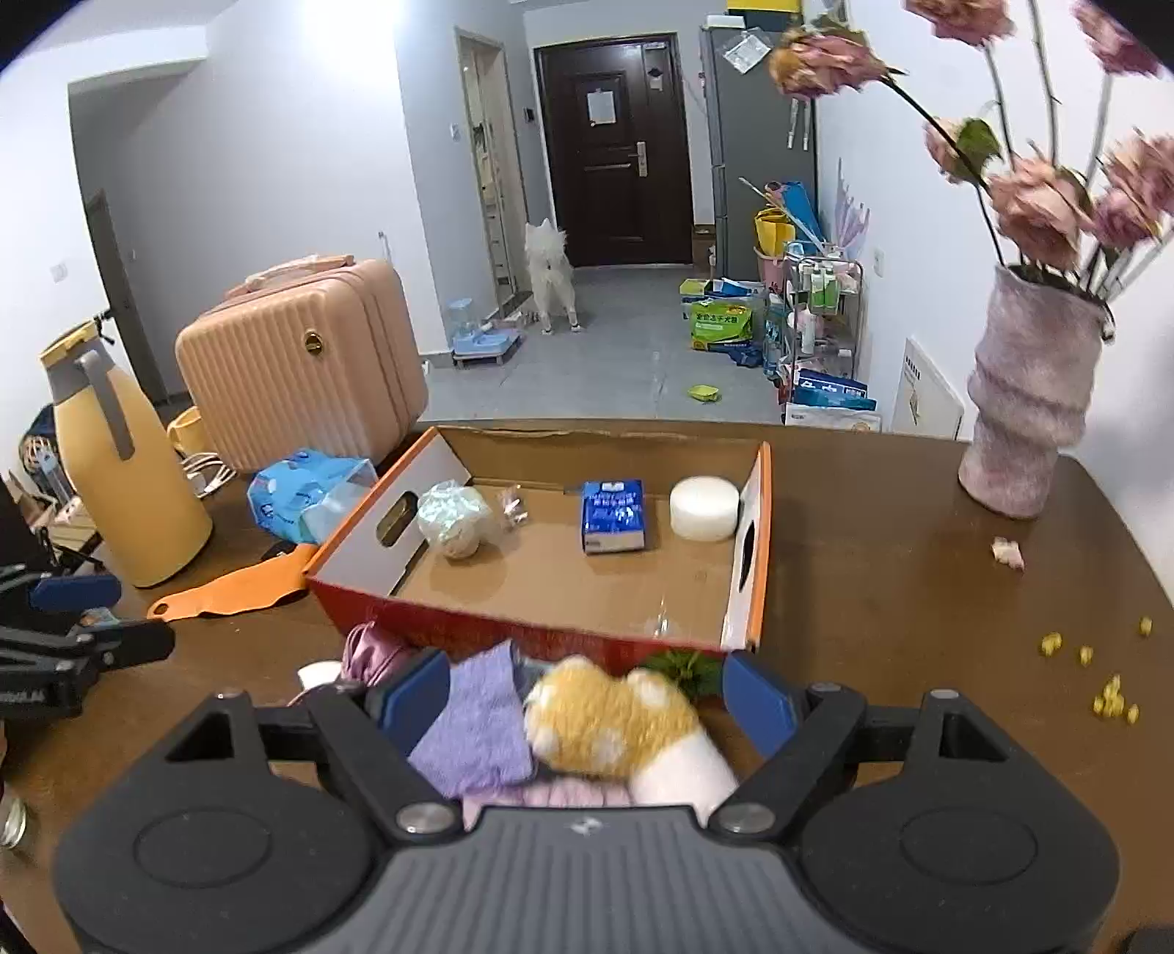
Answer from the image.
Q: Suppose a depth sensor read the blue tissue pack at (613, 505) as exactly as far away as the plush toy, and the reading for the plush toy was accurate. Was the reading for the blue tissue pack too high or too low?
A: too low
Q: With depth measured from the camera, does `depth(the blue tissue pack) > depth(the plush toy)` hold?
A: yes
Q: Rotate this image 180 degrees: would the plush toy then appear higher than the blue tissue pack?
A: yes
